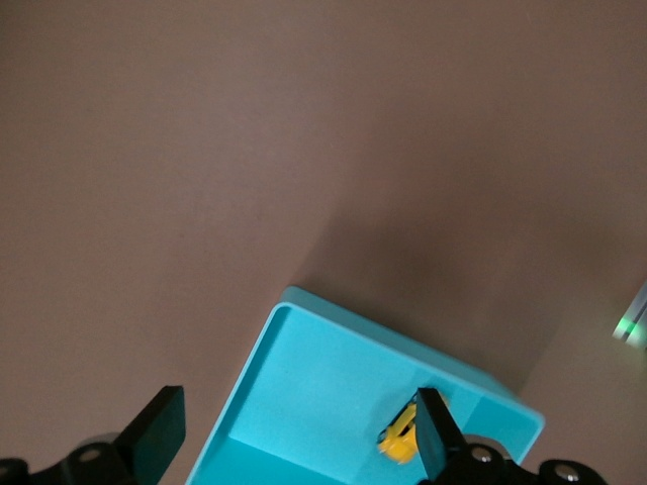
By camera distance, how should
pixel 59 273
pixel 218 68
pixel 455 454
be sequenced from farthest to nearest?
pixel 59 273, pixel 218 68, pixel 455 454

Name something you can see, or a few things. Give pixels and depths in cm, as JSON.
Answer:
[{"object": "bin", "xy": [303, 394], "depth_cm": 48.7}, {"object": "car", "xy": [400, 438], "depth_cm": 48.8}]

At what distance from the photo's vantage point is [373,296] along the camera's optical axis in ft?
1.570

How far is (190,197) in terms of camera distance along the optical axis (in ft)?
1.466

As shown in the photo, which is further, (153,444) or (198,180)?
(198,180)

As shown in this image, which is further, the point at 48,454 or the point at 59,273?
the point at 48,454

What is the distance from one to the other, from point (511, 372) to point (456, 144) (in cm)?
30.1

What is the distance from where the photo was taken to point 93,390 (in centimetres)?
48.0

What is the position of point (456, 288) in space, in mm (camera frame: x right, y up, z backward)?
(160, -51, -483)

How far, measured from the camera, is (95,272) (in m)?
0.455

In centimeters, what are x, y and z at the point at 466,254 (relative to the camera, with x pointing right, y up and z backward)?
(17.0, -0.9, -47.7)

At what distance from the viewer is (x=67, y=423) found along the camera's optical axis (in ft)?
1.593

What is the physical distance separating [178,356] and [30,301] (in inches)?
7.16

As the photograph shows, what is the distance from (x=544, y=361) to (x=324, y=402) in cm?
29.2

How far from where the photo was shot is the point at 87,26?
16.14 inches

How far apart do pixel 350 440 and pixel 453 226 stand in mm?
300

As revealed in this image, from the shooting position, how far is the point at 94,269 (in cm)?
45.5

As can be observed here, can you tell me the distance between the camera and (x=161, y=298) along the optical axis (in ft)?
1.527
